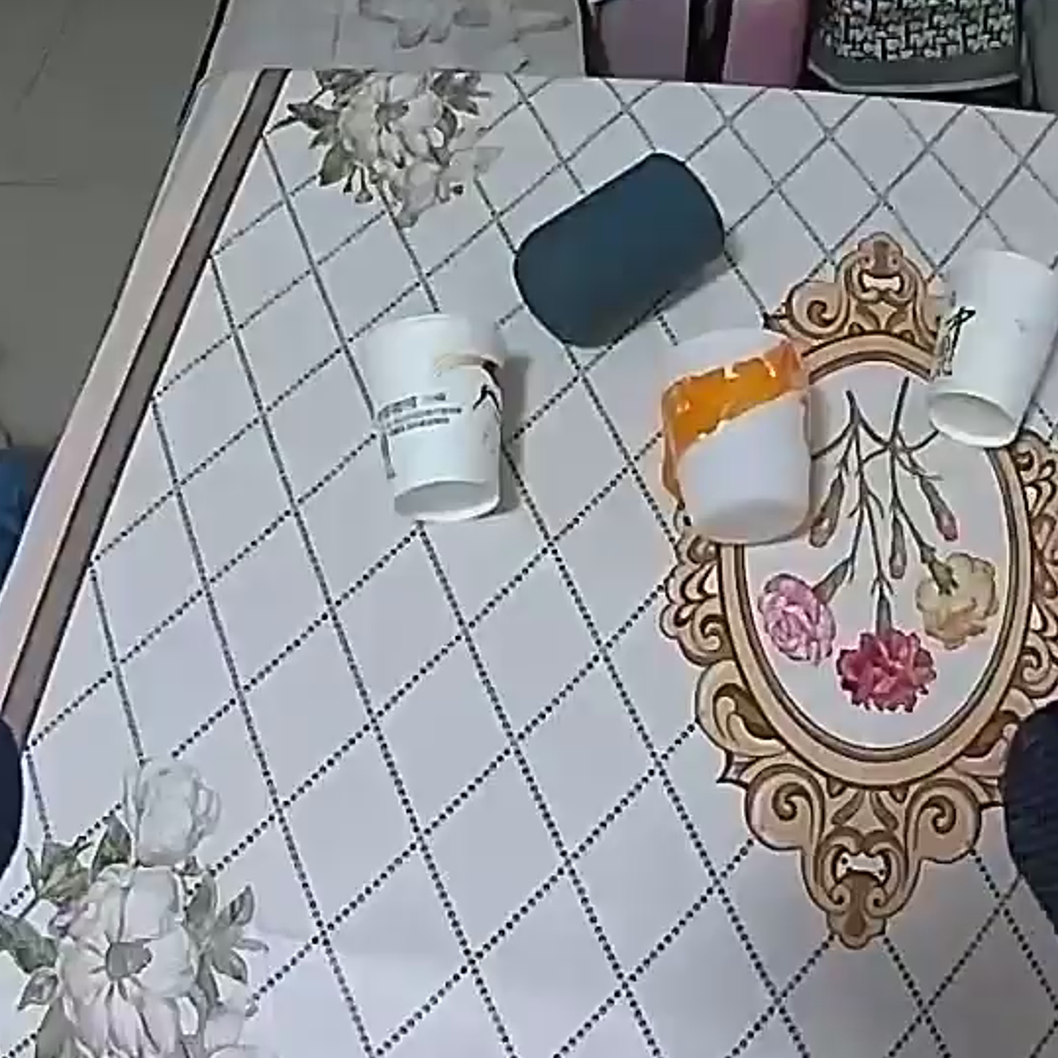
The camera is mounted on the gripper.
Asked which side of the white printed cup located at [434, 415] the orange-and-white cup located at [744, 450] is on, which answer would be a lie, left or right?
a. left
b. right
a. left
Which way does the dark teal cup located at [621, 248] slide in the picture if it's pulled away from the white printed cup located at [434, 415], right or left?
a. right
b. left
a. right
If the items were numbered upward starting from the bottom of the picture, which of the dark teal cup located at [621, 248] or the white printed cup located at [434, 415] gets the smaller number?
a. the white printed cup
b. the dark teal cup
a. the white printed cup
